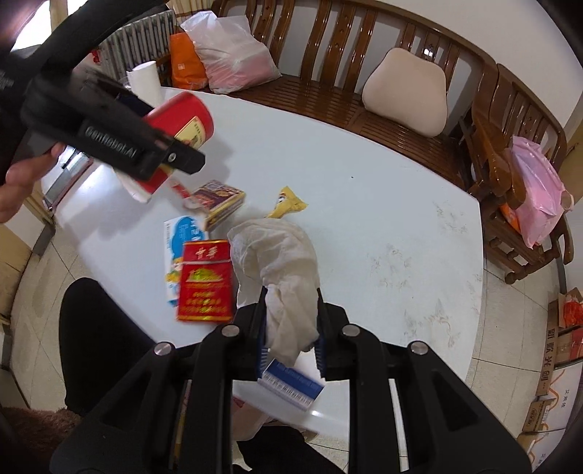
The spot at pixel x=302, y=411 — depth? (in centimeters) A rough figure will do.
~19 centimeters.
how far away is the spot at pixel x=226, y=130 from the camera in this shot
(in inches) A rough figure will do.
~16 inches.
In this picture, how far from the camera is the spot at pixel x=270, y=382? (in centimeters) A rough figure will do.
~19 centimeters.
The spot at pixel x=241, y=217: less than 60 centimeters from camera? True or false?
True.
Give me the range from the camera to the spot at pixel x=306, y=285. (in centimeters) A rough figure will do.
~10 centimeters.
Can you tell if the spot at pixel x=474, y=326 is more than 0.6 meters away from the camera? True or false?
False.
